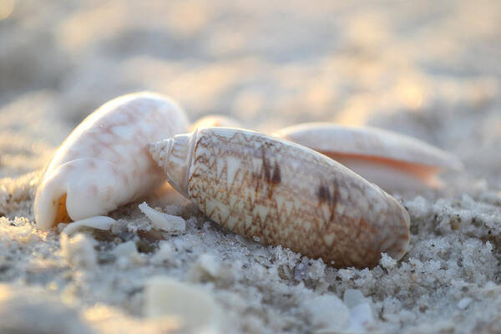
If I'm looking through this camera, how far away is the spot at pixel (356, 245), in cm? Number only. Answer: 10.1
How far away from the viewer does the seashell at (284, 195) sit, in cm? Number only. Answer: 10.1
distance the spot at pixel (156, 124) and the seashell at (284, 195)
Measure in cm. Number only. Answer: 3.4
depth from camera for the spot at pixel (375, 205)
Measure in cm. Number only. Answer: 10.3
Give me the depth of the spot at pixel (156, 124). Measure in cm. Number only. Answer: 11.9
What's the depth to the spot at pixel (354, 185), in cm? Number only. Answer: 10.3
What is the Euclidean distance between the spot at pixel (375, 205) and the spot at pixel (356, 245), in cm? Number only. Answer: 0.8
